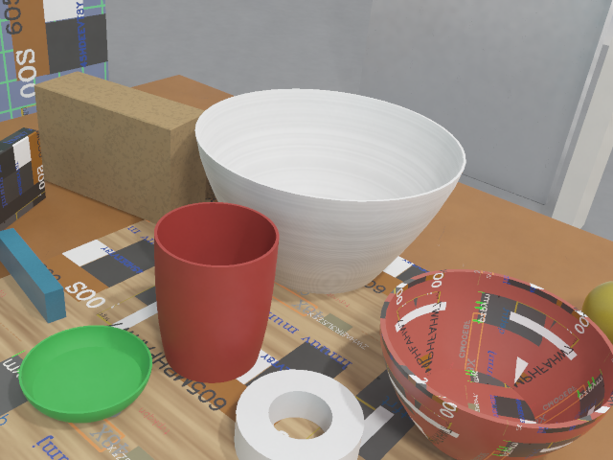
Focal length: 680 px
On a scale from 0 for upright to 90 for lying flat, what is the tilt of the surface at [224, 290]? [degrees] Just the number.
1

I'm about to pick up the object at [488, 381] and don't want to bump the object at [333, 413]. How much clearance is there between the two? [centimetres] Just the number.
1.9

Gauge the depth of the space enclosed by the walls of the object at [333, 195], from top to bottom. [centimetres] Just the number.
9.1

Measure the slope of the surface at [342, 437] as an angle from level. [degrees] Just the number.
0

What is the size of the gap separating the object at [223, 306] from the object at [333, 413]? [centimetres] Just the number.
1.9

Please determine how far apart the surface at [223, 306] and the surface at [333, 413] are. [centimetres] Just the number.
7.7

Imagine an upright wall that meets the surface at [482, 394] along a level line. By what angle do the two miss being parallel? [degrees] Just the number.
90

